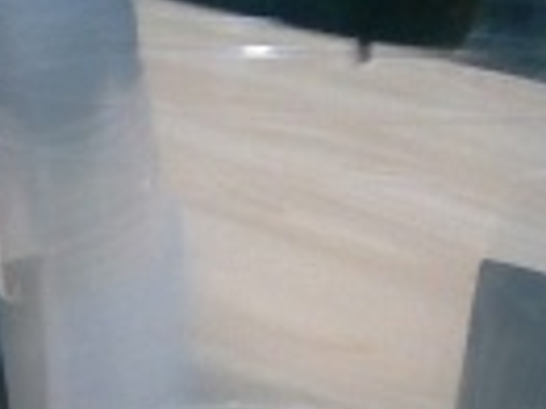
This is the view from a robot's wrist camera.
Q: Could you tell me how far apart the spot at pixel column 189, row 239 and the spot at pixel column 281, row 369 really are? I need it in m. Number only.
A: 0.013
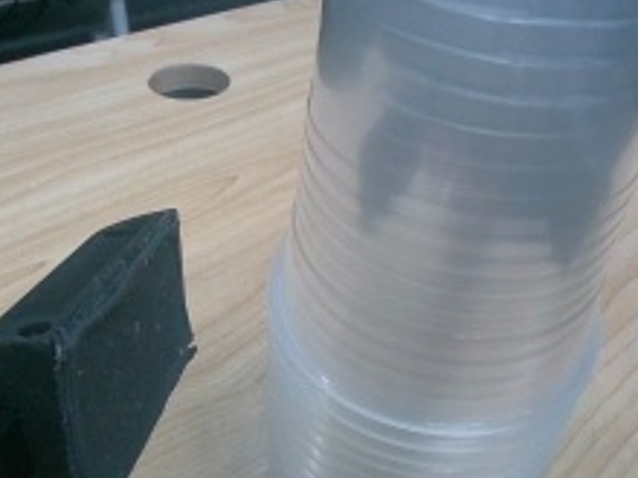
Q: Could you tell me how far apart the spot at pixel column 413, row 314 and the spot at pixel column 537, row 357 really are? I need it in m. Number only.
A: 0.024
